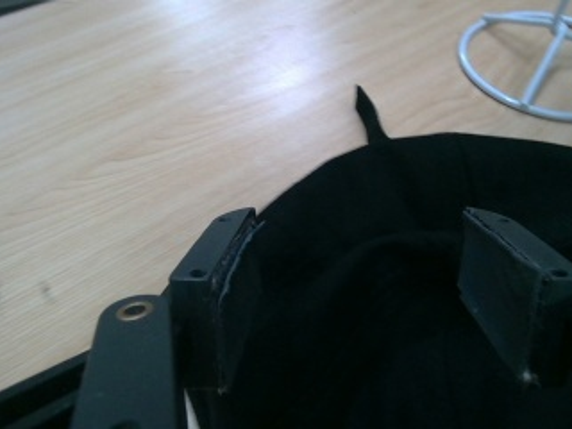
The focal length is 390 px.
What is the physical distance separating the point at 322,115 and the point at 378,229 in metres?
0.104

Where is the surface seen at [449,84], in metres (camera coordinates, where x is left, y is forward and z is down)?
(-0.120, 0.275, -0.096)

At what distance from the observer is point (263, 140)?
256mm

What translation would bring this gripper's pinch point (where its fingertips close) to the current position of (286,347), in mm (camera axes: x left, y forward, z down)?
(19, 58, 56)

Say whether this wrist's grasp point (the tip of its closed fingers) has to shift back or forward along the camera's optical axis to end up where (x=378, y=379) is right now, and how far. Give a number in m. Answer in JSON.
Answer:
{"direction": "forward", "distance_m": 0.055}

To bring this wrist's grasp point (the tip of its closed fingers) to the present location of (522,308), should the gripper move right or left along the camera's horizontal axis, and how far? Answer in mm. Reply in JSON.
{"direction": "right", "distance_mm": 26}

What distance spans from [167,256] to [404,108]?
18.3cm

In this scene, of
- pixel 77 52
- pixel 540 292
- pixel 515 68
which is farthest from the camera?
pixel 77 52

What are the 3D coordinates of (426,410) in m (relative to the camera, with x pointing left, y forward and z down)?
(-0.058, 0.154, 0.081)

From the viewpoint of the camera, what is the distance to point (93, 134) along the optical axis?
0.888ft

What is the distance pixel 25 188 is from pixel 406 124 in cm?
24.2

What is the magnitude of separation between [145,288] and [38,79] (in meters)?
0.214

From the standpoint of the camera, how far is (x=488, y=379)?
157mm

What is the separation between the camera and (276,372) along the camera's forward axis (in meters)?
0.165

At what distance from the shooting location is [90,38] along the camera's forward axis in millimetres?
341

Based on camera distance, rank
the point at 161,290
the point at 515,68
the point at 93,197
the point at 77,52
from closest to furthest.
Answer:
the point at 161,290 < the point at 93,197 < the point at 515,68 < the point at 77,52

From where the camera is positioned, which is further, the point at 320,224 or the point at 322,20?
the point at 322,20

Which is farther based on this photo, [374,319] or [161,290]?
[161,290]

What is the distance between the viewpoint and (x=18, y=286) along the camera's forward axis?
208mm

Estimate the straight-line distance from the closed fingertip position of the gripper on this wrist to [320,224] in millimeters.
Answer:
91

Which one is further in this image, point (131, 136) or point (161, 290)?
point (131, 136)

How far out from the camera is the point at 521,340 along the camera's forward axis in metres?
0.072

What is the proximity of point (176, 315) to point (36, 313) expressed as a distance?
164 mm

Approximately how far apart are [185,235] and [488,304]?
168mm

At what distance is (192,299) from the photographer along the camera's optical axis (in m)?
0.072

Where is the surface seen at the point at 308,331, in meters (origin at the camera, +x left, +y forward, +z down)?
(-0.010, 0.169, 0.051)

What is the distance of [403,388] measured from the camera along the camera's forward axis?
6.33 inches
